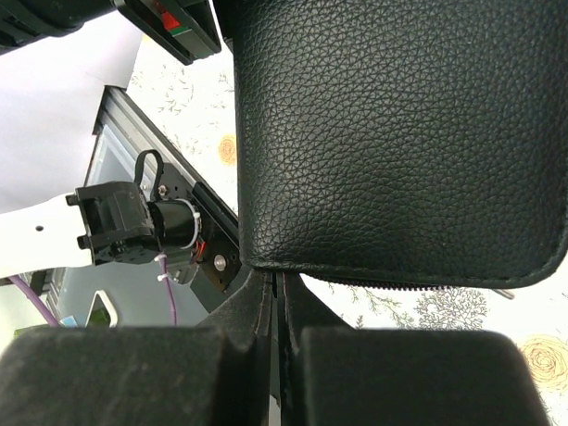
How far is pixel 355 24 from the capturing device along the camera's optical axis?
0.100 meters

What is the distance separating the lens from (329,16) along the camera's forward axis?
4.00 inches

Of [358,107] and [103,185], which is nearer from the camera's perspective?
[358,107]

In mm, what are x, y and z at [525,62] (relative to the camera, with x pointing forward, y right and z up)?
(93, 62, 39)

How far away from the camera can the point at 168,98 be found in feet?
1.671

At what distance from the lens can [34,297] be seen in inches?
13.75

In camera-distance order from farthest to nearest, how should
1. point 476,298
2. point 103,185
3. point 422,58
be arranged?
point 103,185 > point 476,298 > point 422,58

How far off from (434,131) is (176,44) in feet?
0.296

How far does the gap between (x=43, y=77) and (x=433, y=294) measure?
603 mm

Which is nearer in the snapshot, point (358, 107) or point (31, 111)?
point (358, 107)

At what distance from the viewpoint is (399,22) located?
0.322 ft

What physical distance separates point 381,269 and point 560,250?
0.049 meters

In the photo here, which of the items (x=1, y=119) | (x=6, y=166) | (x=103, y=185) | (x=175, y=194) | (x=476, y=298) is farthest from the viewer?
(x=6, y=166)

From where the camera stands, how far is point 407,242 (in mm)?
105

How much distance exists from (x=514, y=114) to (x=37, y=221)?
37.8 cm

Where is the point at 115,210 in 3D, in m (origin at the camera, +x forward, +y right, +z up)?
(0.366, -0.171, 0.002)

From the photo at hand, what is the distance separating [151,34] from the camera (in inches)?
4.53

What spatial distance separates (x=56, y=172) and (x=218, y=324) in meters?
0.702

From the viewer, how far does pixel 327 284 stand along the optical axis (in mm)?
357

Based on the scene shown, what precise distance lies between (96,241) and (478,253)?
339mm

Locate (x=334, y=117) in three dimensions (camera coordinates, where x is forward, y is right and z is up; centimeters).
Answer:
(10.3, 1.4, 2.7)

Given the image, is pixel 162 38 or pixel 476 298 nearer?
pixel 162 38

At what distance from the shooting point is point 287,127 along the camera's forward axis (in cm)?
10.7
